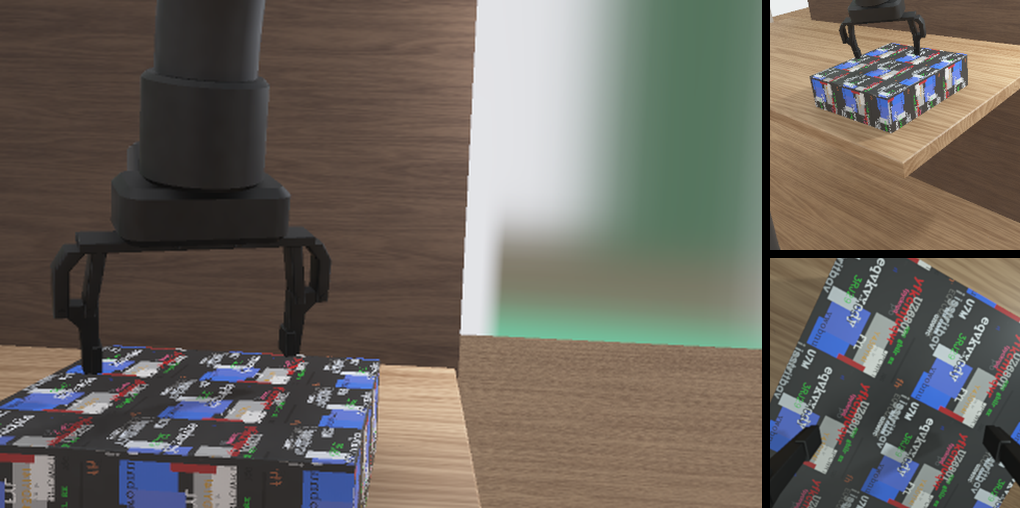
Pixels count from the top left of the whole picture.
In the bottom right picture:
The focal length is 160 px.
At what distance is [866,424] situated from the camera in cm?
12.6

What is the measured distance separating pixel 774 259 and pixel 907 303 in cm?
16.8

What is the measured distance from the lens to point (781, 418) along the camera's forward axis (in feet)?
0.41

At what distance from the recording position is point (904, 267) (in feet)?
0.37

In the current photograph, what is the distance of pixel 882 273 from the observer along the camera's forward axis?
4.49 inches

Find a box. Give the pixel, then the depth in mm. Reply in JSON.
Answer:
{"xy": [908, 395], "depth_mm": 123}

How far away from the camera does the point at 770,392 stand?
0.19 metres

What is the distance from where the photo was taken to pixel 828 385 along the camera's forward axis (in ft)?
0.40

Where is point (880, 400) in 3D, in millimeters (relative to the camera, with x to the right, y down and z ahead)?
(-11, 13, 124)

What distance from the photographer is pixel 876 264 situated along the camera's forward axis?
113 millimetres

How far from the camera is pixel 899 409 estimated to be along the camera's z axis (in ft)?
0.41

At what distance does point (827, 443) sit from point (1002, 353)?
152mm

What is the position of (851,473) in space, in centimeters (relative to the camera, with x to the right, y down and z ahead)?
(-3.5, 7.3, 13.0)

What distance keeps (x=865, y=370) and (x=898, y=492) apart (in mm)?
102

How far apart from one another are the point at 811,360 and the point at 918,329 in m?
0.08
